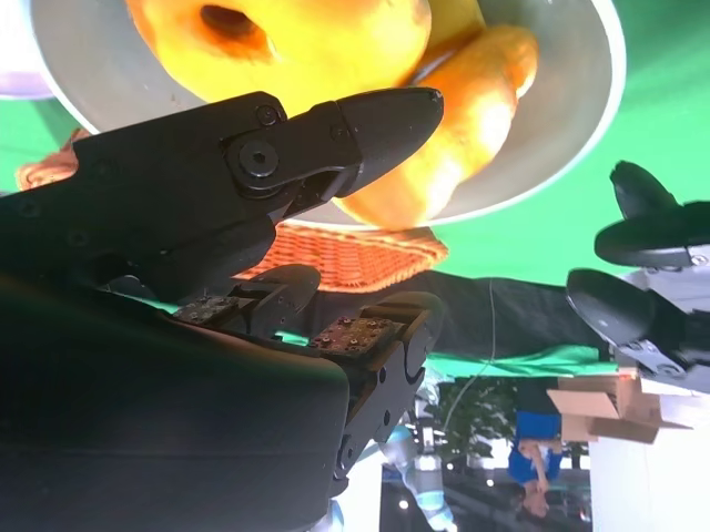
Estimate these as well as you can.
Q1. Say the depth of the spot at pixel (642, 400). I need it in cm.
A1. 202.1 centimetres from the camera.

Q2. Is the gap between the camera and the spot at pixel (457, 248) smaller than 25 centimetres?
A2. no

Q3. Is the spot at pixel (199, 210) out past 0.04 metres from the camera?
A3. yes

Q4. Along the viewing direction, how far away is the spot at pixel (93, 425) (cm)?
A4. Maybe 4.8 centimetres.

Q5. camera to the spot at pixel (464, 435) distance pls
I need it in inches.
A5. I'd say 170.8 inches.

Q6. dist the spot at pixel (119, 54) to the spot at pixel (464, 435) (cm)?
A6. Around 467.7 centimetres, point to point.

